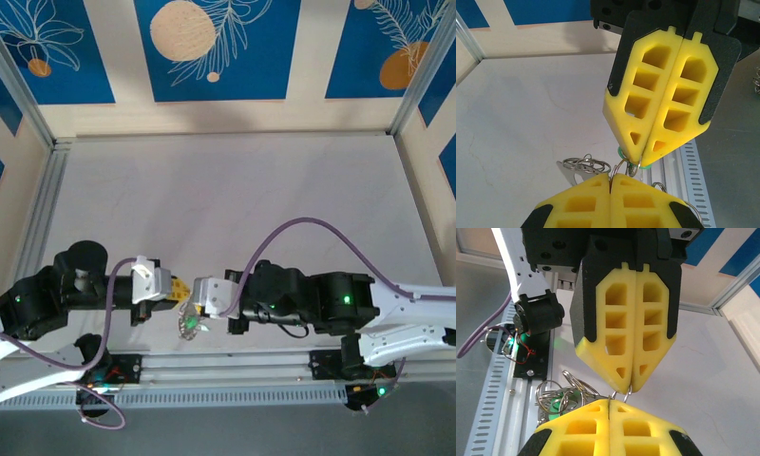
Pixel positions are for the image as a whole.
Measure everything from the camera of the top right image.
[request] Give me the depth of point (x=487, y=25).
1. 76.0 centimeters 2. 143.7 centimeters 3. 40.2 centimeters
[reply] 1
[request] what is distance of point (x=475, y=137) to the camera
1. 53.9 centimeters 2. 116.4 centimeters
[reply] 1
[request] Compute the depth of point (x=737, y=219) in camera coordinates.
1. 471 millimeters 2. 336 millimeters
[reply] 2
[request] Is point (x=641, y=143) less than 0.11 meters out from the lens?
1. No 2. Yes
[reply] 2
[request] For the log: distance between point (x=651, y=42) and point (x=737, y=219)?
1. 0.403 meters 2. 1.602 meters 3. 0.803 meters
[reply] 1
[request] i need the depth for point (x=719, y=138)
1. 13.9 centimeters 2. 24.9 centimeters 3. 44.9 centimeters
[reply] 3
